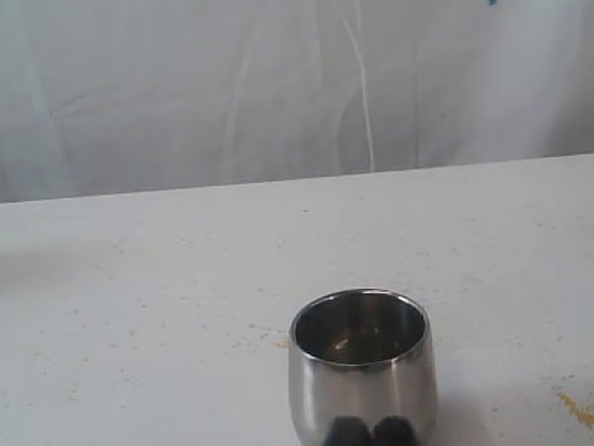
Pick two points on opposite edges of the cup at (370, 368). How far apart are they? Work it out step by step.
Real size: about 6.7 cm
Endpoints: (288, 377), (433, 362)
Size in pixels = sqrt((433 - 288)^2 + (377 - 362)^2) = 146 px
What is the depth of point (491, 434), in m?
0.391
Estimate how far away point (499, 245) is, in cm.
57.8
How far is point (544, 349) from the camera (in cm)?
45.6
